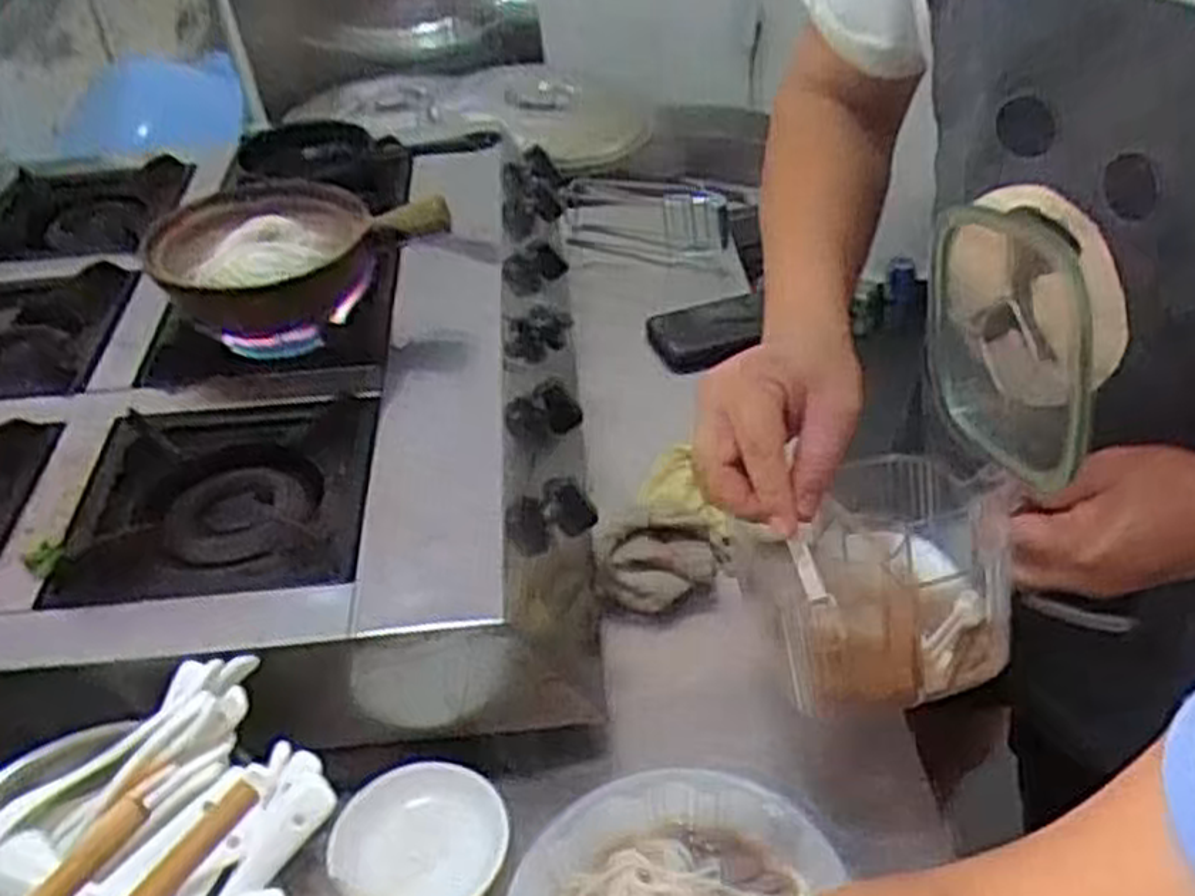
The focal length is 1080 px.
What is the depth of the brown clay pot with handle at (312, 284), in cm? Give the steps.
Opposite edges: (144, 270), (450, 213)
Actual span ≈ 23.5 cm
Apparent span = √((450 - 144)² + (270 - 213)²) = 311 px
Depth = focal length · actual span / apparent span = 1080 · 23.5 / 311 = 81.6 cm
